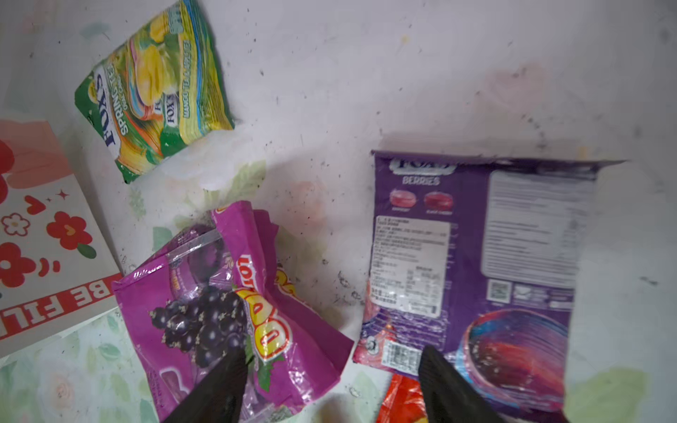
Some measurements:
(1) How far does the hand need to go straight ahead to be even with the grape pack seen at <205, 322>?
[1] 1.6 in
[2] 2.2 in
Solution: [2]
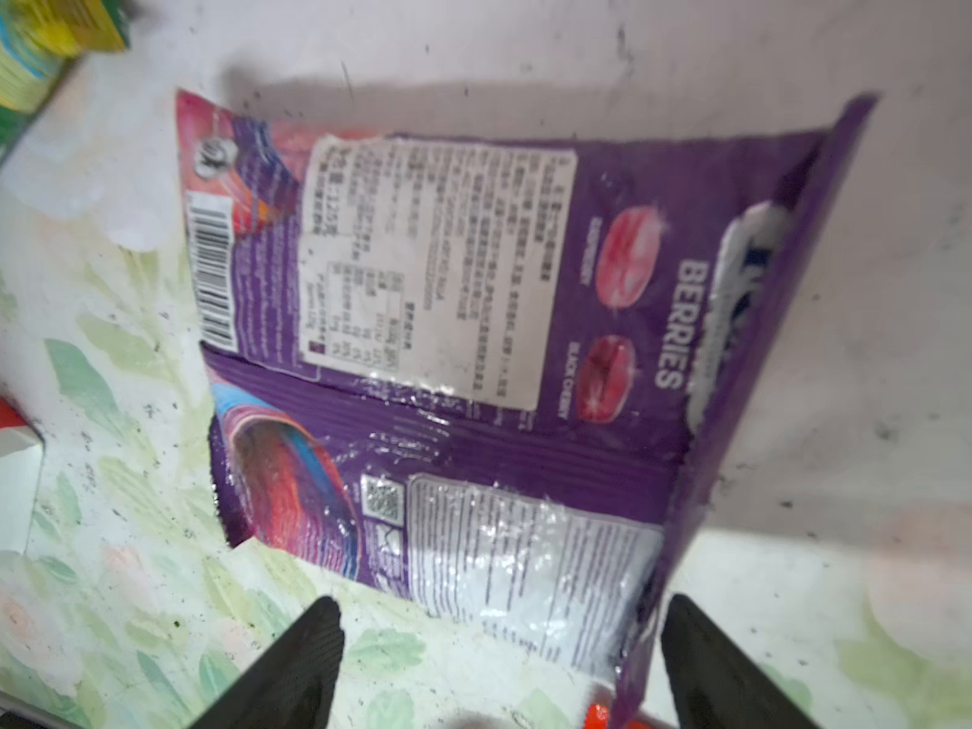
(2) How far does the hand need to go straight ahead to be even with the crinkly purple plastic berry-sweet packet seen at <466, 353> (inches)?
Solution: 0.6 in.
